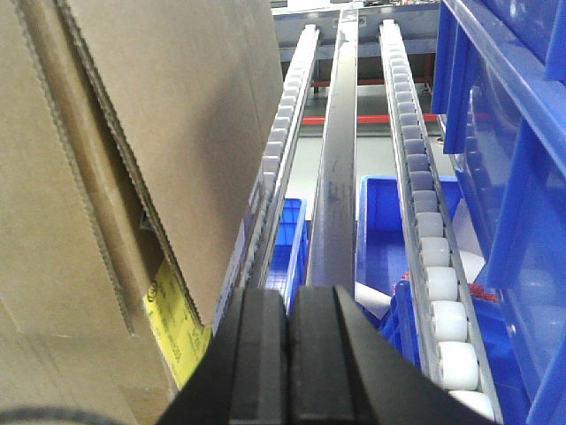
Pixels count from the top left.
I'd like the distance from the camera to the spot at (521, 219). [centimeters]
26.8 centimeters
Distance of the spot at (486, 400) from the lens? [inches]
10.9 inches
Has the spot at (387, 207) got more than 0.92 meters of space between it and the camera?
Yes
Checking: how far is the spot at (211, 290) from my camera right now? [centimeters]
31.0 centimeters
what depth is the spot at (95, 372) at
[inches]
10.4 inches
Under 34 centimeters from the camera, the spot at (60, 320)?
Yes
